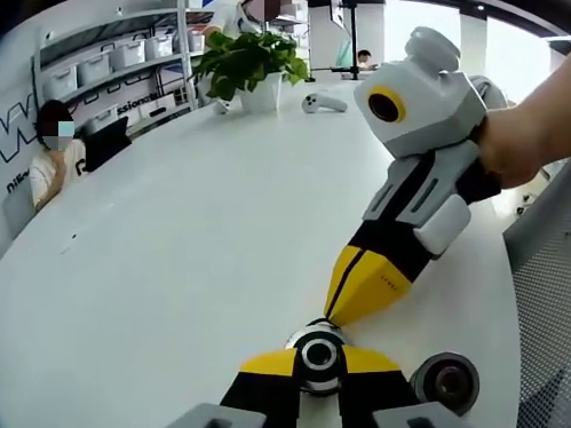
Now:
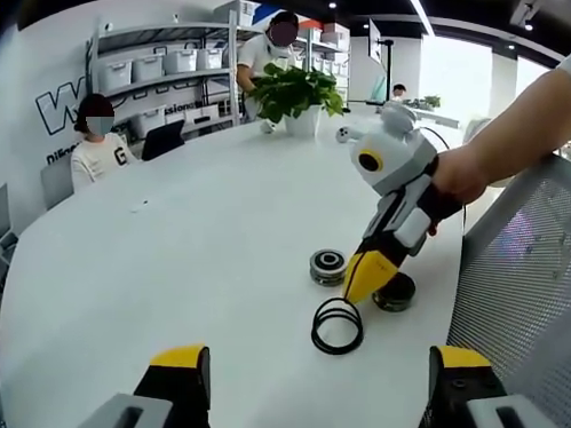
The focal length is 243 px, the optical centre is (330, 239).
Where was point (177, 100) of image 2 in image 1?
[131, 96]
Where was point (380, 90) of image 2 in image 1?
[345, 56]
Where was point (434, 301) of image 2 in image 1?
[497, 374]
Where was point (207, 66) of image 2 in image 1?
[157, 55]
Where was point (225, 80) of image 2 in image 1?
[179, 67]
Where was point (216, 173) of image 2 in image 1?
[155, 176]
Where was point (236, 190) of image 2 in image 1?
[173, 200]
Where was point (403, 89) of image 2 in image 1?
[368, 55]
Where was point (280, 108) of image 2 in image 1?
[232, 82]
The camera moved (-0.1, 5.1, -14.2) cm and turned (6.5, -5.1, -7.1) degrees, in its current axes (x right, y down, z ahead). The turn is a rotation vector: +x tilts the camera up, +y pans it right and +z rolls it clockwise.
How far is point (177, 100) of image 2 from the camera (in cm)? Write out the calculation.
Same point in image 1: (131, 96)
Lens distortion: too large to triangulate
Depth by eye ~ 193.1 cm
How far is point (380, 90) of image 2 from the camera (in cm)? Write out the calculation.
Same point in image 1: (345, 56)
Lens distortion: too large to triangulate
Depth by eye ~ 182.8 cm
